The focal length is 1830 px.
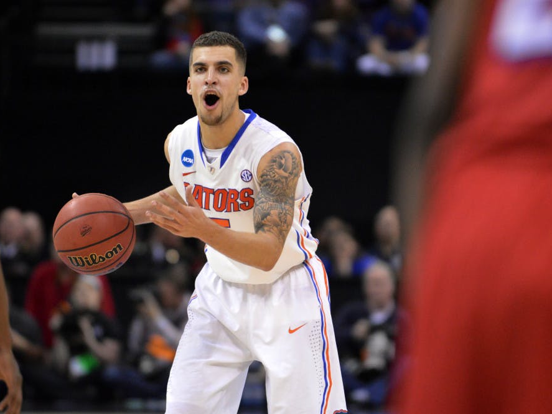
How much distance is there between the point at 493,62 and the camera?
10.9 feet

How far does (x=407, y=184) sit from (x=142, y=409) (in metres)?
14.0

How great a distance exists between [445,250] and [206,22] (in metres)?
21.3

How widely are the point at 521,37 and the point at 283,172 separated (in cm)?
584

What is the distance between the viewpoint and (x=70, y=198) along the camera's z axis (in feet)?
75.6

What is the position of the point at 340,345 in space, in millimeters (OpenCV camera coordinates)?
(609, 1318, 17388)

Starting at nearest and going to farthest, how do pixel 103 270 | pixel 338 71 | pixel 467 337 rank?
pixel 467 337 < pixel 103 270 < pixel 338 71

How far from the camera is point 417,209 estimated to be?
132 inches

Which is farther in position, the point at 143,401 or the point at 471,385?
the point at 143,401

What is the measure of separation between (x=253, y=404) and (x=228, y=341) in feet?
27.4

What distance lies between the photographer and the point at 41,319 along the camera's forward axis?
18573 millimetres

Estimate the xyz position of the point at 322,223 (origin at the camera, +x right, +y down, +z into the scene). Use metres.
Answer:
(0.56, 0.19, 21.95)

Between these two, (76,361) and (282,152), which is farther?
(76,361)

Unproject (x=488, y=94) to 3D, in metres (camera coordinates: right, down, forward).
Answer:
(0.39, -0.20, 3.33)

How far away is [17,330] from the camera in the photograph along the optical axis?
17.3 metres

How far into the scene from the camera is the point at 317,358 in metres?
9.14

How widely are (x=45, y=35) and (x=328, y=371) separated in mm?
16682

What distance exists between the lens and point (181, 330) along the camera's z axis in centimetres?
1808

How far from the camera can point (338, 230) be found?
66.4ft

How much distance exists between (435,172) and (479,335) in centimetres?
34

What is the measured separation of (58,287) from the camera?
1851 centimetres

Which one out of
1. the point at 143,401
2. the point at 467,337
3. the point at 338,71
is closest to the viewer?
the point at 467,337

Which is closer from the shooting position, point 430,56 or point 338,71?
point 430,56
